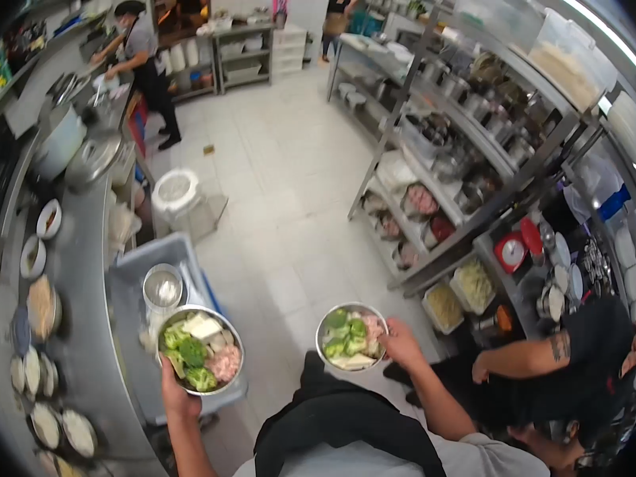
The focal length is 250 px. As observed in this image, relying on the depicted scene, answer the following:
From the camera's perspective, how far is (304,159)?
79.92 inches

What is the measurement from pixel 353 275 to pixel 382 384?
2.382ft

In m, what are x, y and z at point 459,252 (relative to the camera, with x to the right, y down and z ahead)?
(1.328, 0.138, 2.014)

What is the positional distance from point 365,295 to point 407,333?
1.043 metres

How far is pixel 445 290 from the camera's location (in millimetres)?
1372

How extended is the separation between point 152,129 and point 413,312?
2737 millimetres

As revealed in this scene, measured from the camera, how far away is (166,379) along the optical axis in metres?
0.313

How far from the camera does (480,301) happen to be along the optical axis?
3.145ft

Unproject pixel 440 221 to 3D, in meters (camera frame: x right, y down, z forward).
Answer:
(0.608, -0.080, 1.106)

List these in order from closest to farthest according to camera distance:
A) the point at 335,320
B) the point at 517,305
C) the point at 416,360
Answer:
the point at 416,360, the point at 335,320, the point at 517,305

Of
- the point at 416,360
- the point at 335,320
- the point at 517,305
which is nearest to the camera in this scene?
the point at 416,360

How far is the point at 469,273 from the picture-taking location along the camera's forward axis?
3.334ft

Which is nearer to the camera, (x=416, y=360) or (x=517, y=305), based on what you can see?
(x=416, y=360)

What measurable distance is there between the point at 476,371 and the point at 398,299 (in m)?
1.005

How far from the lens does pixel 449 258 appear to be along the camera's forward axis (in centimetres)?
204.7

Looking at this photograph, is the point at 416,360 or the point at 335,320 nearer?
the point at 416,360

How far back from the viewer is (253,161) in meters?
1.909

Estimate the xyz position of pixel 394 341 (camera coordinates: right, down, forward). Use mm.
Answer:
(164, 222, 475)

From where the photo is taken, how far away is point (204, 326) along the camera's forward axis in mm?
377

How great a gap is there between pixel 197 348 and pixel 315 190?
1.616 m

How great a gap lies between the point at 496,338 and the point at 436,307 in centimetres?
45.6

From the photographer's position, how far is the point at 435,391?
14.97 inches
